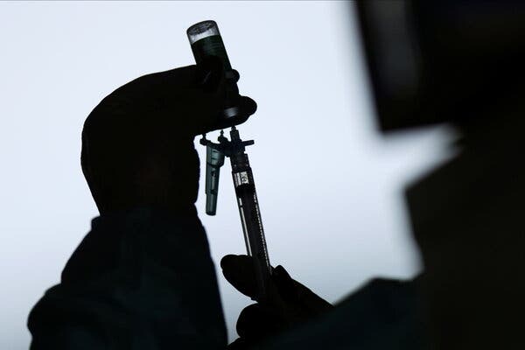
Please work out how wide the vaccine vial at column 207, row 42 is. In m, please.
0.018m.
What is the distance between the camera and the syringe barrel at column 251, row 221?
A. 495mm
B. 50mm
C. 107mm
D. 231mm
A.
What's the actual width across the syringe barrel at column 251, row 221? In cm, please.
0.9cm.
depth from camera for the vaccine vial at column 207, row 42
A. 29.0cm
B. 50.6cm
B.
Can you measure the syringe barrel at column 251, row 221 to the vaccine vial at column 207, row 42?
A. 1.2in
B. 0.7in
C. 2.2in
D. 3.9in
D.
